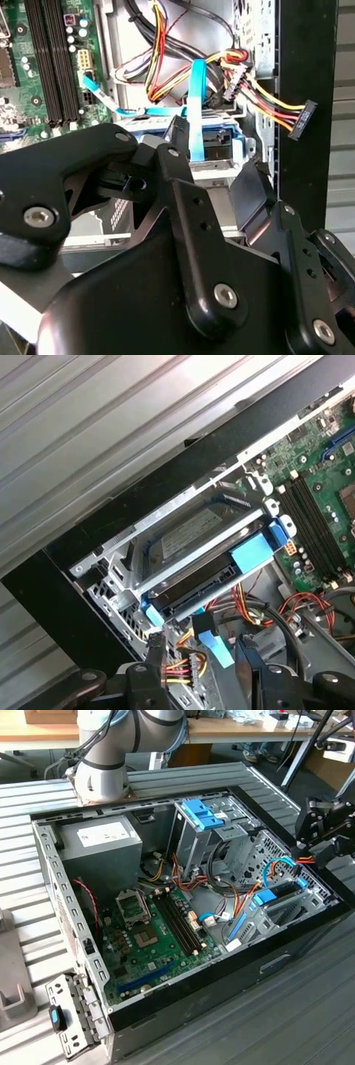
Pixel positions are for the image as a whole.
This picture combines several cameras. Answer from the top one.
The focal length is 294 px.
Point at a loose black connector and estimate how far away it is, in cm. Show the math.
Location: (303, 122)
Opposite edges: (292, 139), (312, 101)
Apparent size = √((312 - 292)² + (139 - 101)²) = 43 px
Physical size ≈ 2.5 cm
Depth = focal length × physical size / apparent size = 294 × 2.5 / 43 = 17.1 cm
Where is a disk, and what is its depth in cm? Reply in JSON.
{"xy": [217, 144], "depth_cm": 21.9}
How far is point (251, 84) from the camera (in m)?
0.187
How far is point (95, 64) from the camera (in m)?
0.330
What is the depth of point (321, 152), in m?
0.201
